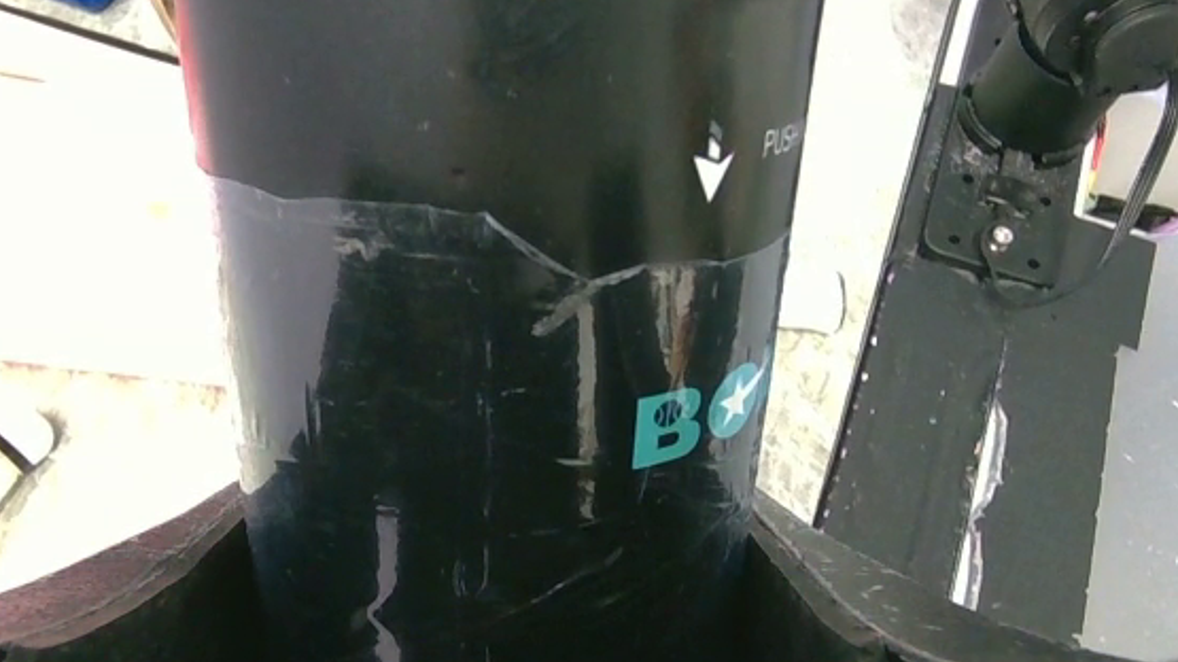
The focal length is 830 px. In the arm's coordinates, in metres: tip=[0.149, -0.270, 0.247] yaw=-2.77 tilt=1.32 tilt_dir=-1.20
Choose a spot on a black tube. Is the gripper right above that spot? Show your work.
Black tube: at (499, 312)
Where the gripper would land: (509, 475)
Error right in the image ≈ 0.005 m
Error up in the image ≈ -0.013 m, ignoring height (the point only appears above the landing spot because of the viewpoint)
Image right, in the arm's axes = (cos(yaw), sin(yaw)) = (cos(-2.77), sin(-2.77)) = (-0.932, -0.363)
Image up, in the arm's axes = (-sin(yaw), cos(yaw)) = (0.363, -0.932)
Move = error right · image right + error up · image up = 0.005 · (-0.932, -0.363) + (-0.013) · (0.363, -0.932) = (-0.009, 0.010) m
New position = tip + move = (0.149, -0.270) + (-0.009, 0.010) = (0.140, -0.260) m
Distance to move = √((-0.009)² + 0.010²) = 0.013 m
Lined up (within 0.02 m)? 0.013 < 0.02, so yes
